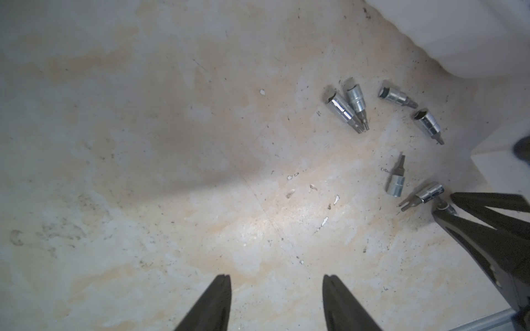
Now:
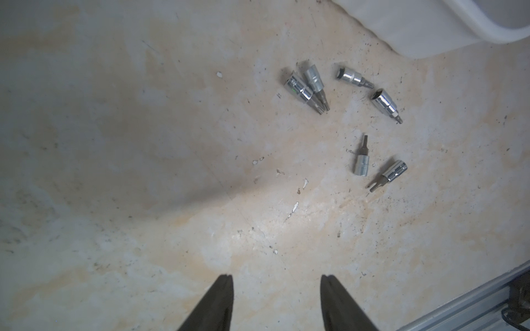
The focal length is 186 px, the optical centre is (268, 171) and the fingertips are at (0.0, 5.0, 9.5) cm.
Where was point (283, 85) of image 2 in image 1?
[325, 103]
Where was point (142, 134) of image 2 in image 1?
[187, 148]
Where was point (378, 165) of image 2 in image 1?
[412, 184]
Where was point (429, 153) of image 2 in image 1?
[468, 175]
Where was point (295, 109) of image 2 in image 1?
[333, 127]
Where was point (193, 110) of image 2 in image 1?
[235, 126]
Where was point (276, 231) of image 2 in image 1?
[304, 242]
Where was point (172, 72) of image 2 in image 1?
[218, 89]
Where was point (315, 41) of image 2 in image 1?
[361, 59]
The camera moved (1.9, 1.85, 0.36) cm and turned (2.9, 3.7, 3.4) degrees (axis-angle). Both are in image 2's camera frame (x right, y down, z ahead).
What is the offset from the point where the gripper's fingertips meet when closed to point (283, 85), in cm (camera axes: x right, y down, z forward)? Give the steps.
Same point in image 1: (325, 103)
Lens distortion: small
Corrected for the turn = (325, 103) rotated by (-2.9, -3.7, -3.4) degrees = (308, 112)
Disparity in y = 112 - 85 = 27 px
Pixels from centre = 112 - 171 = -59 px
Depth = (focal length * move down - pixels from centre * move ahead) / disparity = (186 * 1.85 - (-59) * 0.36) / 27 = (344.1 - (-21.24)) / 27 = 365.34 / 27 = 13.5 cm
Right of the camera: about 1.1 cm
Down from the camera: about -5.9 cm
From the fingertips = (right, down, depth) - fingertips = (1.1, -5.9, 13.5) - (0.0, 5.0, 9.5) = (1.1, -10.9, 4.0) cm
If I closed now, would that point be between the fingertips? no
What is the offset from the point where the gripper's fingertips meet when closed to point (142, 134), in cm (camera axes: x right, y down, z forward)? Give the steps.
Same point in image 1: (187, 148)
Lens distortion: small
Corrected for the turn = (187, 148) rotated by (-2.9, -3.7, -3.4) degrees = (172, 162)
Disparity in x = 172 - 142 = 30 px
Pixels from centre = 172 - 268 = -96 px
Depth = (focal length * move right - pixels from centre * move ahead) / disparity = (186 * 1.9 - (-96) * 0.36) / 30 = (353.4 - (-34.56)) / 30 = 387.96 / 30 = 12.9 cm
Right of the camera: about -8.9 cm
Down from the camera: about -2.4 cm
From the fingertips = (right, down, depth) - fingertips = (-8.9, -2.4, 12.9) - (0.0, 5.0, 9.5) = (-8.9, -7.4, 3.4) cm
If I closed now, would that point be between the fingertips? no
